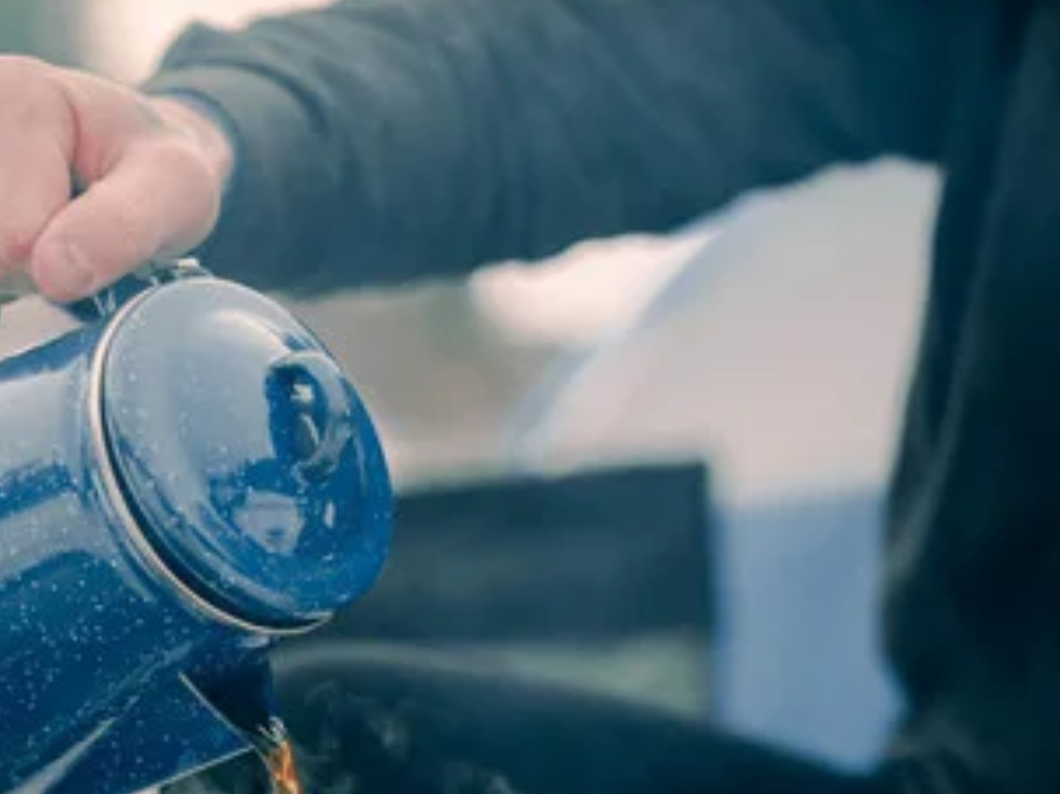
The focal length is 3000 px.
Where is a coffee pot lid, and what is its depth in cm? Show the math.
Pixel: (243, 452)
Edge pixels: (148, 288), (337, 610)
Size in the image = √((337 - 148)² + (610 - 288)²) = 373 px
Real size ≈ 9.8 cm
Depth = focal length × real size / size in the image = 3000 × 9.8 / 373 = 78.8 cm
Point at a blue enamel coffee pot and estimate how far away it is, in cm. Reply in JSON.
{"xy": [15, 578], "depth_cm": 79.3}
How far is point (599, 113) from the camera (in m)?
0.992
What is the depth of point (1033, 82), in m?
0.987
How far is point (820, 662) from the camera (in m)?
1.017
